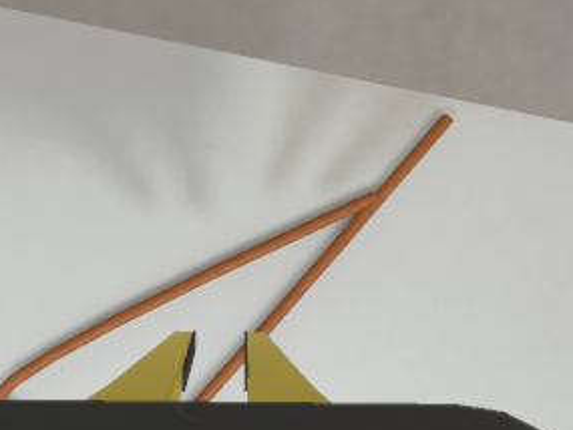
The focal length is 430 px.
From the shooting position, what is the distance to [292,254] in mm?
209

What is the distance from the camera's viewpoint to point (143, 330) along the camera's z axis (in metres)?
0.202

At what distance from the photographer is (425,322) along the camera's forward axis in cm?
21.1

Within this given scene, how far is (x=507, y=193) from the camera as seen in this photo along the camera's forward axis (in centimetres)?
21.7

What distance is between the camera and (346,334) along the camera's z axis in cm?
20.8

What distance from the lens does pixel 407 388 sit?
20.8 centimetres

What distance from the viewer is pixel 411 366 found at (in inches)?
8.23
